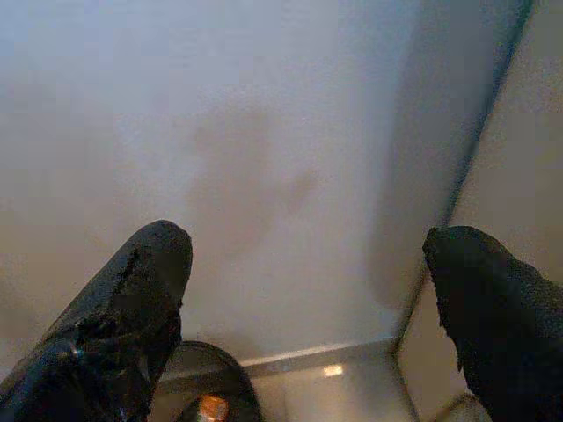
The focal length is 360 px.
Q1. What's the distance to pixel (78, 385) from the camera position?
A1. 5.7cm

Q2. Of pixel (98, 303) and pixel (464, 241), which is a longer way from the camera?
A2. Pixel (464, 241)

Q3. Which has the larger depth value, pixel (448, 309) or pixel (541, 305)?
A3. Pixel (448, 309)

